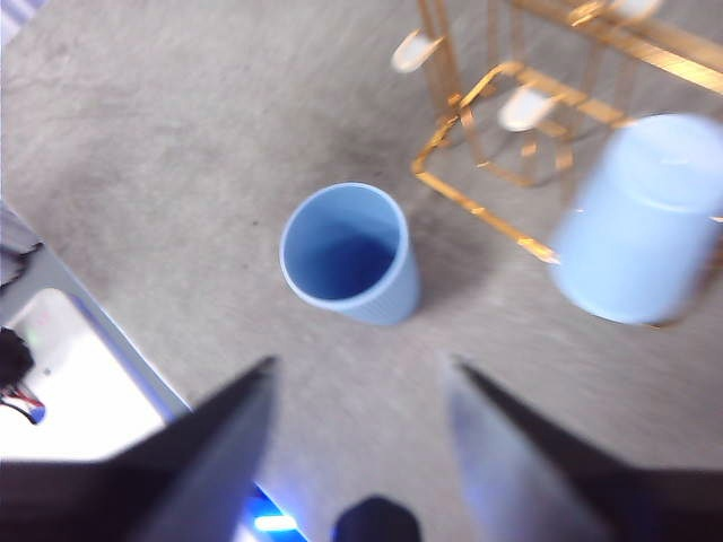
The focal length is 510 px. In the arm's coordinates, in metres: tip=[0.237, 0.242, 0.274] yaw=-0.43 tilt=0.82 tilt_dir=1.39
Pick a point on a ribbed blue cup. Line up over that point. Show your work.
Ribbed blue cup: at (634, 243)
Where the gripper would land: (463, 457)
Error right in the image ≈ 0.099 m
Error up in the image ≈ 0.092 m
Image right, in the arm's axes = (cos(yaw), sin(yaw)) = (cos(-0.43), sin(-0.43)) = (0.909, -0.417)
Image up, in the arm's axes = (-sin(yaw), cos(yaw)) = (0.417, 0.909)
Move = error right · image right + error up · image up = 0.099 · (0.909, -0.417) + 0.092 · (0.417, 0.909) = (0.128, 0.042) m
Goal = tip + move = (0.237, 0.242) + (0.128, 0.042) = (0.365, 0.284) m
Length of the move = √(0.128² + 0.042²) = 0.135 m
Lined up before the move (within 0.02 m)? 0.135 ≥ 0.02, so no
